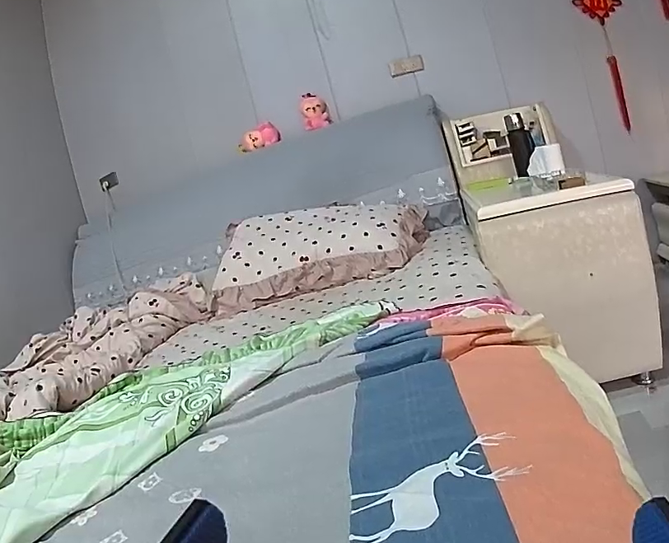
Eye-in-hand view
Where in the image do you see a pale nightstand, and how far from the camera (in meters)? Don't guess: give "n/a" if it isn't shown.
(569, 269), 1.23 m
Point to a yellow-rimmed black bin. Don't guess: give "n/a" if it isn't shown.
n/a
